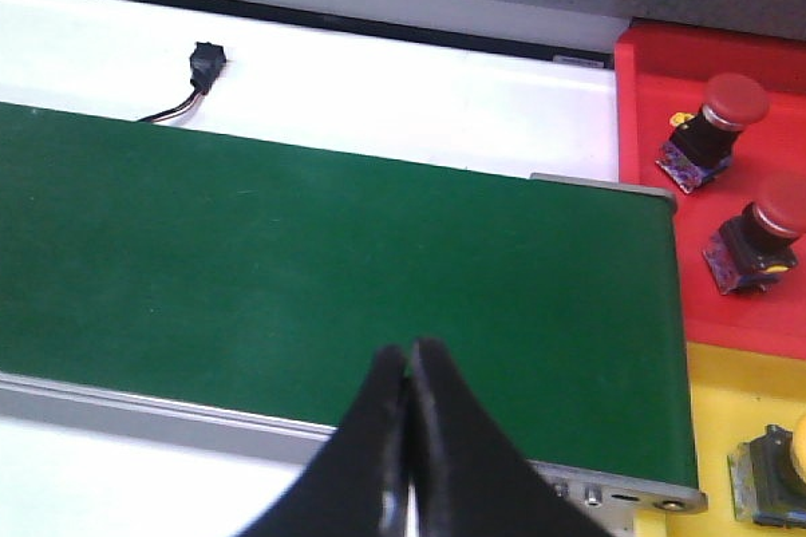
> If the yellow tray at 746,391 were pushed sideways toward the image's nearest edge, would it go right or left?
right
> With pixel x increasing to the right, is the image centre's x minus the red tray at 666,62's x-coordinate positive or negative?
negative
